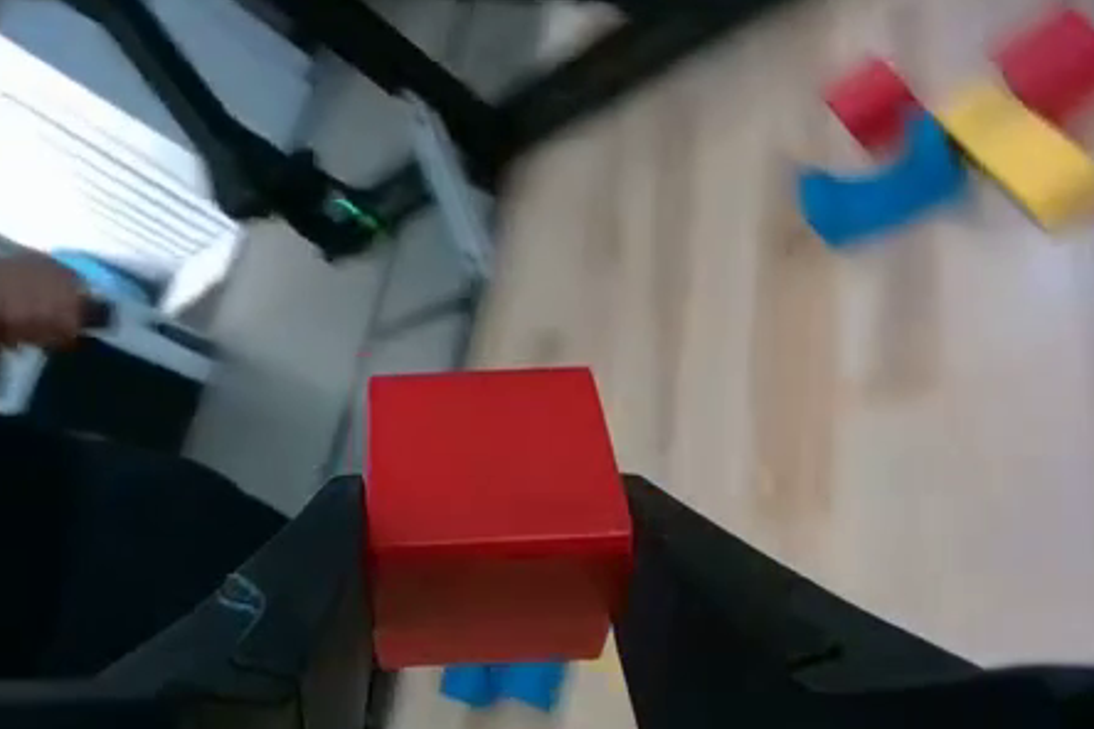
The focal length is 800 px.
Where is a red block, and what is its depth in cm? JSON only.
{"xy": [491, 508], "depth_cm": 9.0}
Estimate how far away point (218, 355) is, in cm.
385.3
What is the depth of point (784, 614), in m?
0.068
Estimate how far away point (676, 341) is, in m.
0.447
